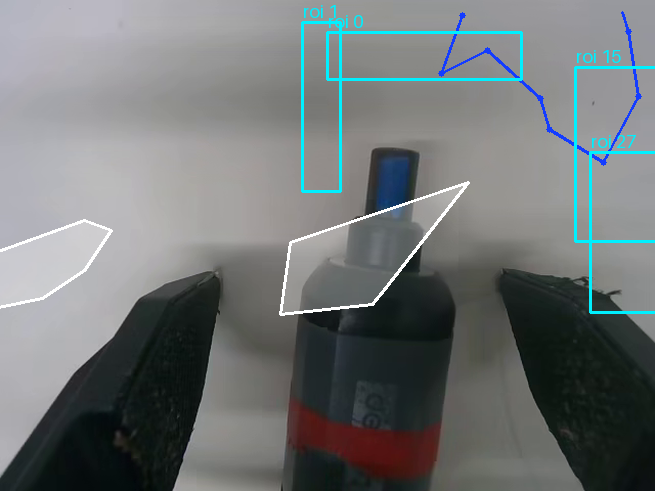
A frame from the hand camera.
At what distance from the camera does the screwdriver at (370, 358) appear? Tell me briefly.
I'd say 81 mm.
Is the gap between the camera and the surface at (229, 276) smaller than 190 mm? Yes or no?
yes
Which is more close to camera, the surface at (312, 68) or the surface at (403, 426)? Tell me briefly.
The nearer one is the surface at (403, 426).
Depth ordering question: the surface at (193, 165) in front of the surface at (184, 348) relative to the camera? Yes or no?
no
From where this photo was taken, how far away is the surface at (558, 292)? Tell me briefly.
The camera is 77 mm from the surface at (558, 292).
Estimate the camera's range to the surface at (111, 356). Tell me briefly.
Close to 63 mm.
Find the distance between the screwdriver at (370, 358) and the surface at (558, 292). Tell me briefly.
Estimated: 38 mm.
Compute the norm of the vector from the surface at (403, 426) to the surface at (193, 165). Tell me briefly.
About 81 mm, straight-line.
